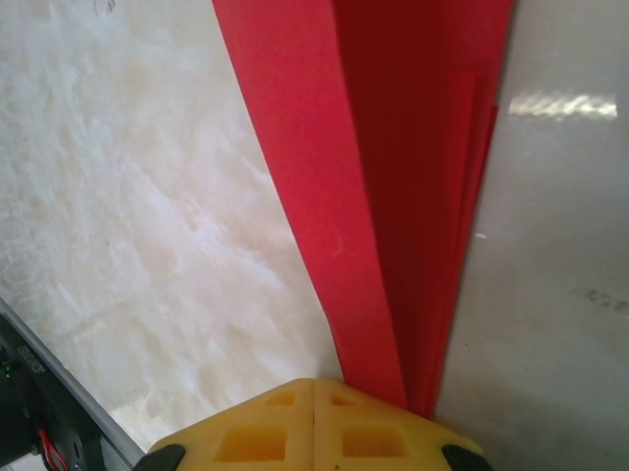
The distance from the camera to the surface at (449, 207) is 2.4 in.
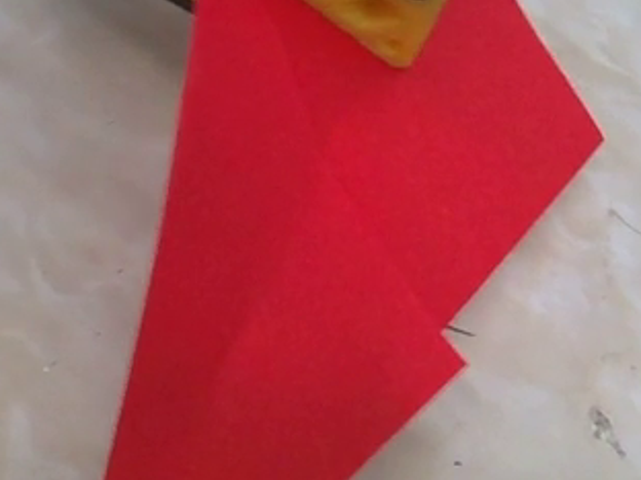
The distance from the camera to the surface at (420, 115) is 6.7 in.
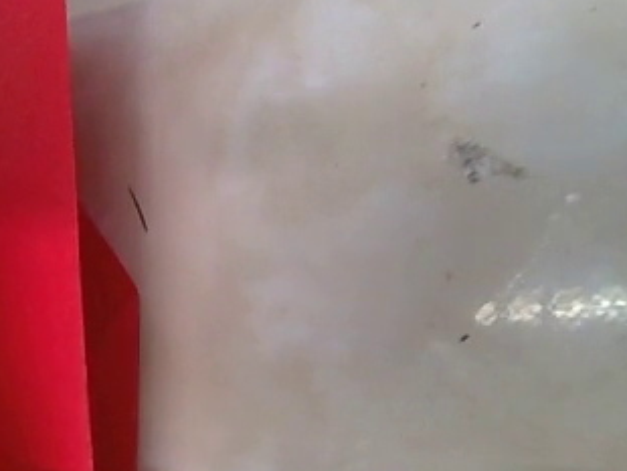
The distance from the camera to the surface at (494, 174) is 4.9 in.
